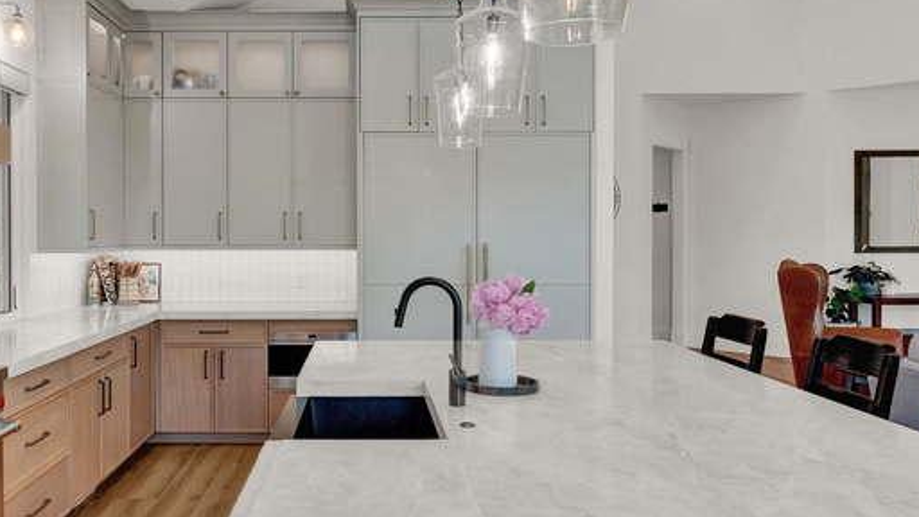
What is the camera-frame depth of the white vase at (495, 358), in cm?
223.2
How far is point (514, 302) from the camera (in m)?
2.227
